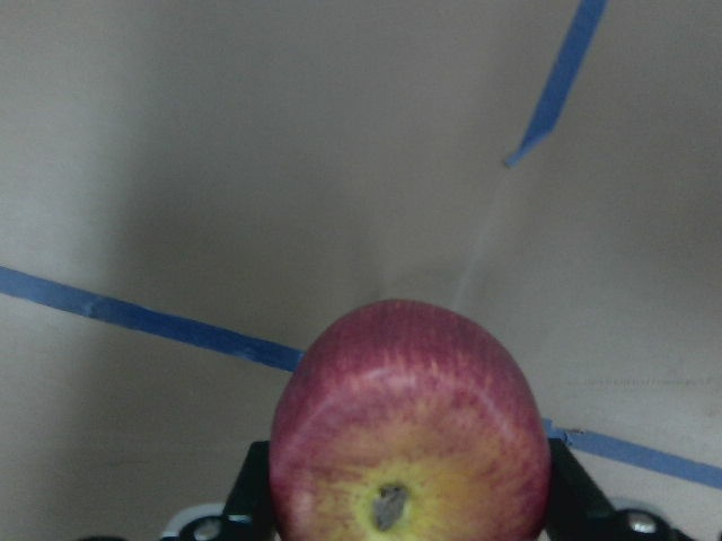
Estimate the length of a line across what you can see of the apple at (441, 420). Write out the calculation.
Physical size ≈ 6.9 cm
Opposite edges: (273, 420), (540, 420)
Size in pixels = 540 − 273 = 267 px
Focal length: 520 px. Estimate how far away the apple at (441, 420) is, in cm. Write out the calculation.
Distance from the camera = focal length × physical size ÷ size in pixels = 520 × 6.9 ÷ 267 = 13.4 cm
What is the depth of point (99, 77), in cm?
16.9
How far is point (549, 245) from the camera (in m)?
0.19
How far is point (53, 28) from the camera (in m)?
0.17
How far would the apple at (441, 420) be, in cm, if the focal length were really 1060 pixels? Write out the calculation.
Distance from the camera = focal length × physical size ÷ size in pixels = 1060 × 6.9 ÷ 267 = 27.4 cm
